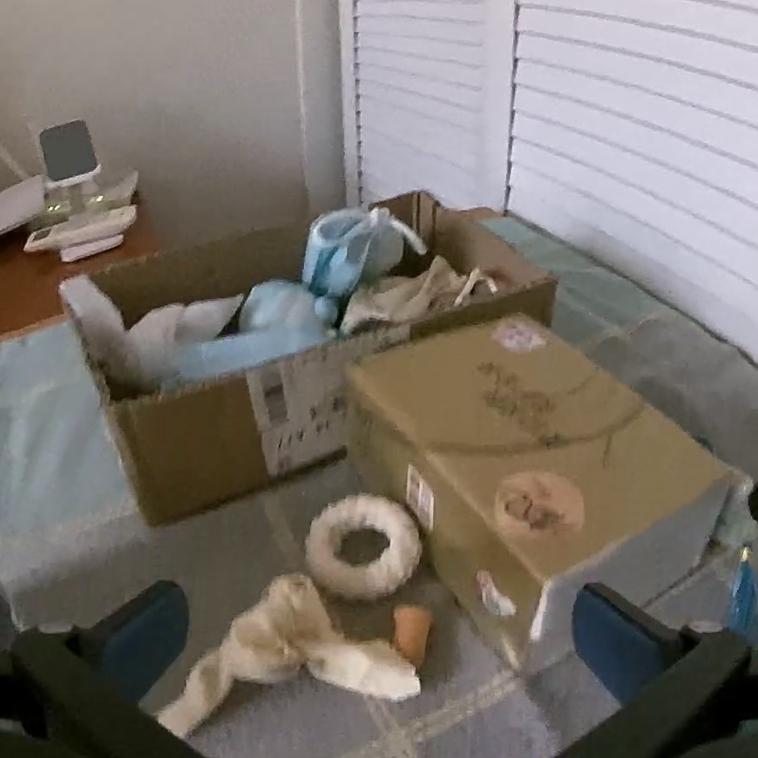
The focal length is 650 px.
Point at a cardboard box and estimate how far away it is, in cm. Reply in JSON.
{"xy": [541, 477], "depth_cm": 21.0}
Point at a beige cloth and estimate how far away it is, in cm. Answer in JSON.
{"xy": [289, 632], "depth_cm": 21.1}
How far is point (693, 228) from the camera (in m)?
0.40
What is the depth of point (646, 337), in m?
0.38
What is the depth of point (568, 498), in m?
0.20
